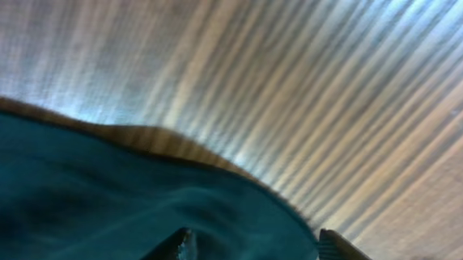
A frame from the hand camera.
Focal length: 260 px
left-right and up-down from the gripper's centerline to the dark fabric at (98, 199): 2.6 inches to the left, 0.2 inches up
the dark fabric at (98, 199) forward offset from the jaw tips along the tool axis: 0.6 inches
